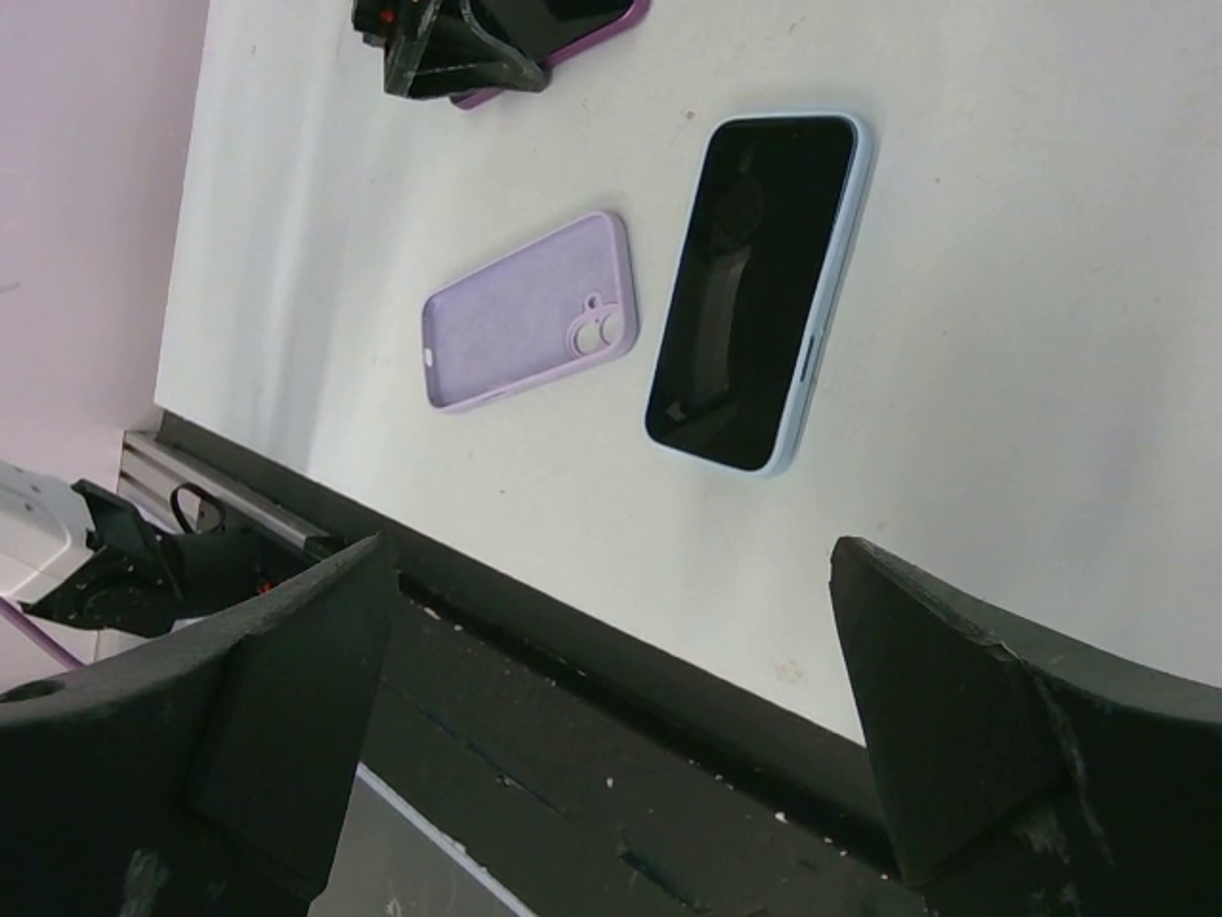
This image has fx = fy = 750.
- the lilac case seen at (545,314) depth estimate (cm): 40.0
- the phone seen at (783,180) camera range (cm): 30.3
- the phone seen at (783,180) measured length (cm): 14.5
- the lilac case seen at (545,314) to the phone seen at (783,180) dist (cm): 14.8
